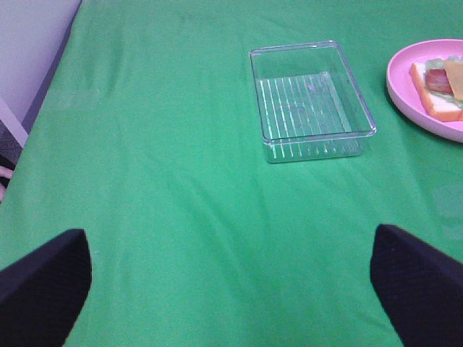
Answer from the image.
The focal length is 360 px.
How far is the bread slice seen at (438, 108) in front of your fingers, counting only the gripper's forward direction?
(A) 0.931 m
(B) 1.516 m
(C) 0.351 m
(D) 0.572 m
C

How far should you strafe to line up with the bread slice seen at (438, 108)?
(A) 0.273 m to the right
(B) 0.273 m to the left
A

